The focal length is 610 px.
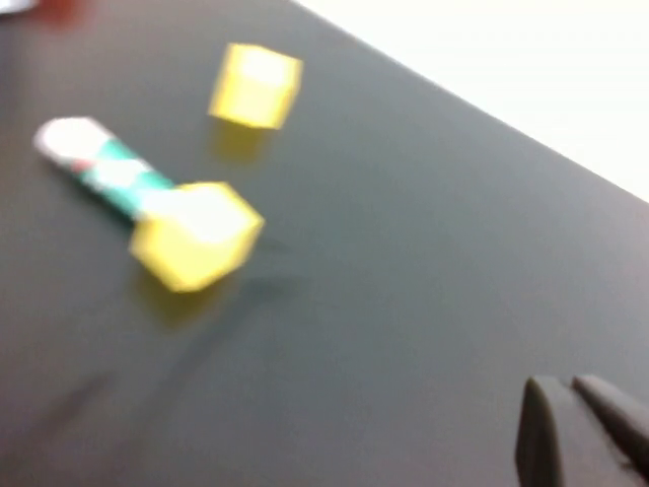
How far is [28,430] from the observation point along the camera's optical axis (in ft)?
0.712

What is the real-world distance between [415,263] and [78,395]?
20.1 centimetres

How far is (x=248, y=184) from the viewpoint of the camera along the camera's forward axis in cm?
34.6

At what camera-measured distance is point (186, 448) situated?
23.4 centimetres

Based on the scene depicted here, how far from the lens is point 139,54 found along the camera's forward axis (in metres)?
0.385

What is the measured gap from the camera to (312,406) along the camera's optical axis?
268 millimetres

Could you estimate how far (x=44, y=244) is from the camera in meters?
0.266

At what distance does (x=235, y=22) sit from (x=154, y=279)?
0.254 m

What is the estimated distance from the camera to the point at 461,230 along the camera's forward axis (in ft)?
1.311

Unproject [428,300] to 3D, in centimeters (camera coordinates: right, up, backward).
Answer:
(6.3, -2.8, -34.3)

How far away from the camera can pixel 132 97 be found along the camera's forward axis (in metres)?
0.354

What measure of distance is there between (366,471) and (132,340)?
112mm

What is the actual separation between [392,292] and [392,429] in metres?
0.082

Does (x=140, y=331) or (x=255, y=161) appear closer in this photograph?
(x=140, y=331)

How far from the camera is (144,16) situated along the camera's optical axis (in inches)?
16.30

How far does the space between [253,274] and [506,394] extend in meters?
0.147

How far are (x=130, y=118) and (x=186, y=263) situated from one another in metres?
0.106

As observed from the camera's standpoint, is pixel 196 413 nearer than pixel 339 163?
Yes

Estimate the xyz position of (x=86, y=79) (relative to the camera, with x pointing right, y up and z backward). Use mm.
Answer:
(-130, 97, -349)

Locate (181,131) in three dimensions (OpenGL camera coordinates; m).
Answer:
(-0.078, 0.069, -0.354)
